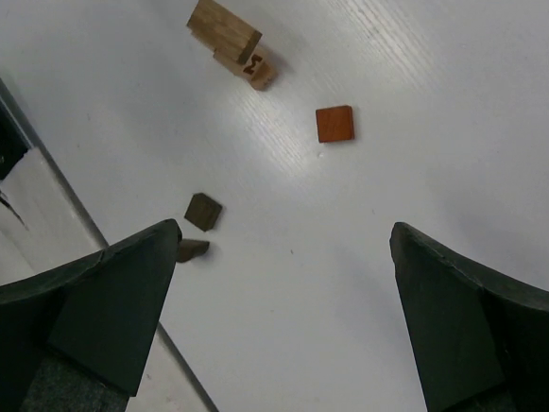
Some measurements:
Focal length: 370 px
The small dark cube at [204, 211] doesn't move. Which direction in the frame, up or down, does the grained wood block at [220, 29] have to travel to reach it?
down
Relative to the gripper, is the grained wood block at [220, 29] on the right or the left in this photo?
left
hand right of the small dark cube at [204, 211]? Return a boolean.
true
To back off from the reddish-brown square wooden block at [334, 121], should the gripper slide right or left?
left
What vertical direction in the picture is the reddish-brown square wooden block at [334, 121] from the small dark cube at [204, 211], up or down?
up
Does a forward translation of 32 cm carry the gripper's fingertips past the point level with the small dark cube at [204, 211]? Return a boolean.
true
